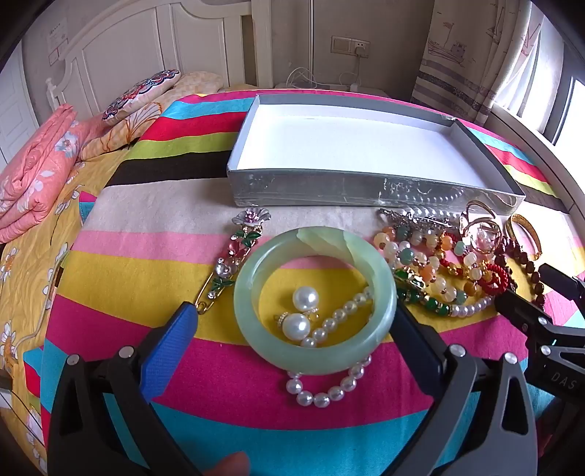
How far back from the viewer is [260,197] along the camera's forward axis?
5.95 inches

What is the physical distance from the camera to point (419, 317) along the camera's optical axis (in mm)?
110

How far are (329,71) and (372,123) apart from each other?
846 millimetres

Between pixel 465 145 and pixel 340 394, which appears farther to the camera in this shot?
pixel 465 145

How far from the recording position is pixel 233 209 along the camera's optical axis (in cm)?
15.9

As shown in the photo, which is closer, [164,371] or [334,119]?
[164,371]

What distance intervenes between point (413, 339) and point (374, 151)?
187 mm

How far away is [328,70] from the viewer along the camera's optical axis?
804 mm

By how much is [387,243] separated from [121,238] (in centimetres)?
19.6

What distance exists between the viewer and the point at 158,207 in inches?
6.46

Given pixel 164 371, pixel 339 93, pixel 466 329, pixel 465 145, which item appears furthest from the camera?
pixel 339 93

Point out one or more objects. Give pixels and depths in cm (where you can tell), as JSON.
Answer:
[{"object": "pale green jade bangle", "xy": [314, 352]}, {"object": "pearl strand", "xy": [329, 392]}, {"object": "empty silver box", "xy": [366, 189], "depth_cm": 14.5}, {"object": "flower brooch pin", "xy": [238, 249], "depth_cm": 13.0}]

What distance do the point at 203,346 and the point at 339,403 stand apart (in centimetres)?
7.5

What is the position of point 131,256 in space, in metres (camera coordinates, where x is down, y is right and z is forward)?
(0.011, -0.118, 0.136)

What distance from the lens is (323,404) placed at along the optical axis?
0.08 m

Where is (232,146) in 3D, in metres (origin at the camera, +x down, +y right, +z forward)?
(-0.099, -0.062, 0.216)

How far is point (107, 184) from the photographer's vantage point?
0.622ft

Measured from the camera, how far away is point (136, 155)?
216mm
